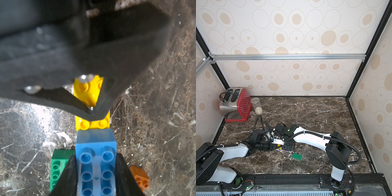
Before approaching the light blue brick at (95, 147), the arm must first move 0.1 centimeters left and 1.6 centimeters up.
